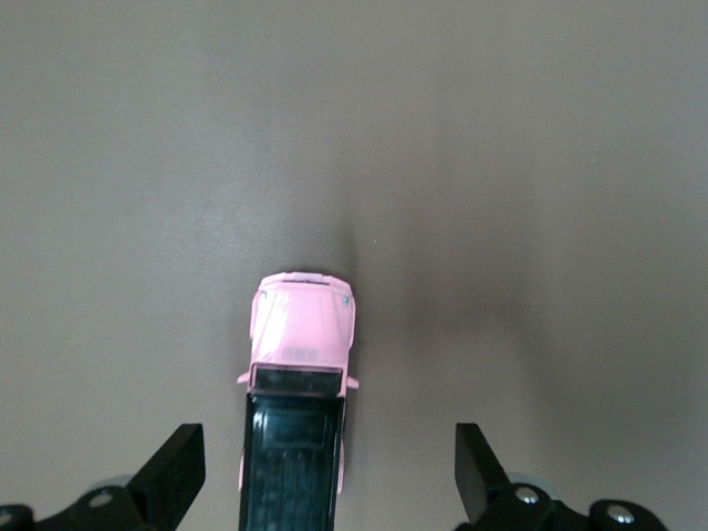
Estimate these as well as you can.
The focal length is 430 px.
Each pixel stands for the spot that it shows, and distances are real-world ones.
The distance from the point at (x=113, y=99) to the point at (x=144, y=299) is ten centimetres.
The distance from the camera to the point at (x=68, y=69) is twenty-two centimetres.
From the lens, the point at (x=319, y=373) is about twenty centimetres away.
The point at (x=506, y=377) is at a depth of twenty-four centimetres.
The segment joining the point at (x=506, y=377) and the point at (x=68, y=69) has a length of twenty-nine centimetres.
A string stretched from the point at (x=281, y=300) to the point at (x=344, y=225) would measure six centimetres.
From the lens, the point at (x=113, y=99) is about twenty-two centimetres away.
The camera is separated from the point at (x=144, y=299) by twenty-three centimetres.
